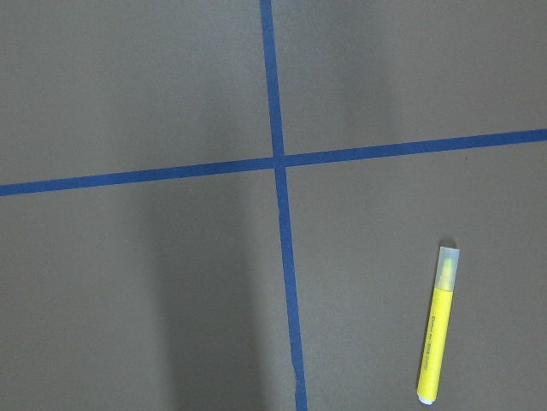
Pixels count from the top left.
Query: I'd like the distance from the camera to the spot at (309, 338).
Result: 13.9 in
Query: what is distance between the spot at (71, 314) and the spot at (309, 338)
Result: 8.8 in
Query: depth from camera for the spot at (413, 226)
Result: 13.5 in
Query: What's the distance to the spot at (272, 359) from the camera position?
Result: 14.0 in
Query: the camera and the spot at (7, 166) less than 28 in apart? Reply YES or NO.
Result: YES
